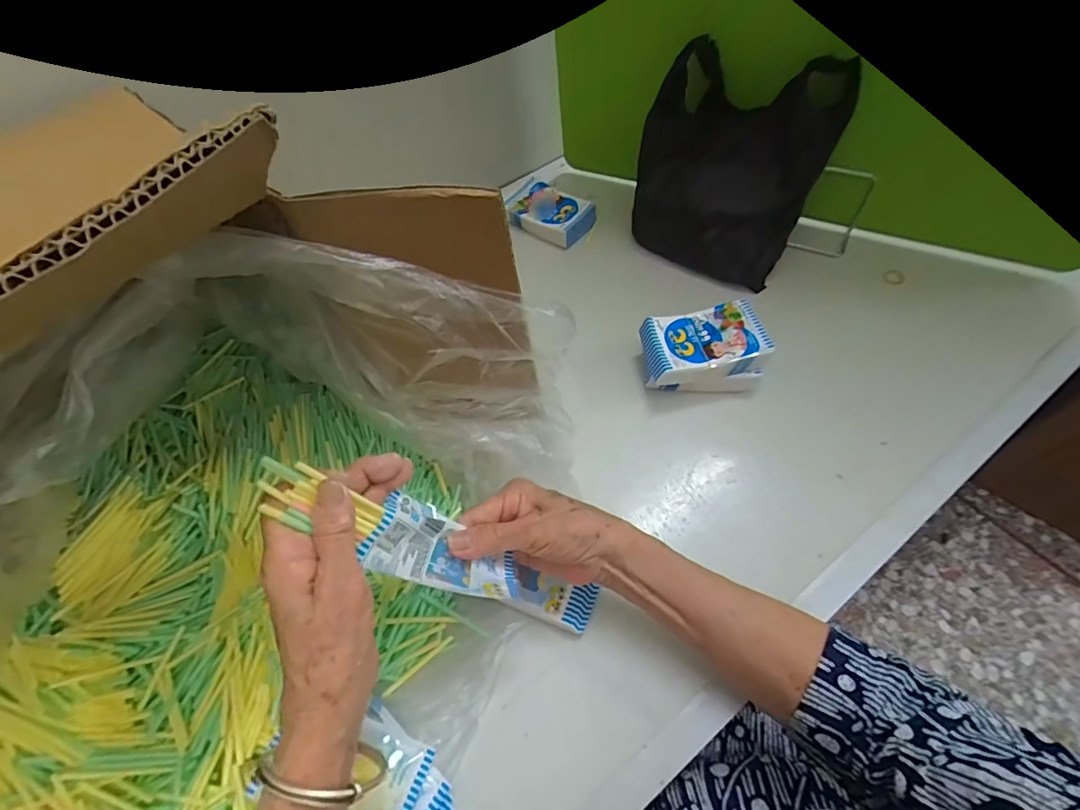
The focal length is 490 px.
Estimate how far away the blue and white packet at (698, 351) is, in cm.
48.8
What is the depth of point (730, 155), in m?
0.495
